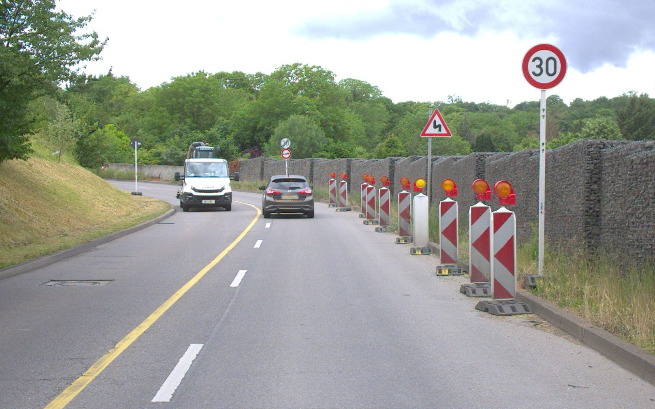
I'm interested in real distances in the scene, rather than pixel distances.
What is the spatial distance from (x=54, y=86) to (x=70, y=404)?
20036 mm

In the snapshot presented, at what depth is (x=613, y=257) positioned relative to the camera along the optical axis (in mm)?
12864

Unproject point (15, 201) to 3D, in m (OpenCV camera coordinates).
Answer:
(-7.81, 0.04, 29.41)

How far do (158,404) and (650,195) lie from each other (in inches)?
280

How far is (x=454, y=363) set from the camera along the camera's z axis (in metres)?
10.1

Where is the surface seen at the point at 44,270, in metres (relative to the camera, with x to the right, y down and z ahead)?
(-4.83, 1.20, 20.08)

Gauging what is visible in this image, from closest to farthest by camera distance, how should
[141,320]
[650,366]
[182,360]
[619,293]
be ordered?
[650,366] → [182,360] → [619,293] → [141,320]

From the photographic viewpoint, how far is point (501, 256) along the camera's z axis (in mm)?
15647

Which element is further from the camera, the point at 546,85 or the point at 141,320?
the point at 546,85

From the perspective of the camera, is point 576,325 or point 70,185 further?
point 70,185

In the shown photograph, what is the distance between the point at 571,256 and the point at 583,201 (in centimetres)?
215

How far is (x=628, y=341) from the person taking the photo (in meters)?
10.6

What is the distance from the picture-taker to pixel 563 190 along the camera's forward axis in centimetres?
1766

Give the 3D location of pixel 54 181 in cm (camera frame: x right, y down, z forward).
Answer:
(-881, -61, 3800)

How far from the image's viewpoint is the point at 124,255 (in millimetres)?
24222

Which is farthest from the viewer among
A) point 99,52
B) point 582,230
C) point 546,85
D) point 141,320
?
point 99,52

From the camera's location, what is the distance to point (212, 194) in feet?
158

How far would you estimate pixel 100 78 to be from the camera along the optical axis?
26.9 meters

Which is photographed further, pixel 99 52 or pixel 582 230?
pixel 99 52

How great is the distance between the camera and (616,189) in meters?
15.3

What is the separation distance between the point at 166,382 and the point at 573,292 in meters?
6.21

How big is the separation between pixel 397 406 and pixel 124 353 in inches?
131

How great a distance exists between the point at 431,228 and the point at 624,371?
14.1 meters
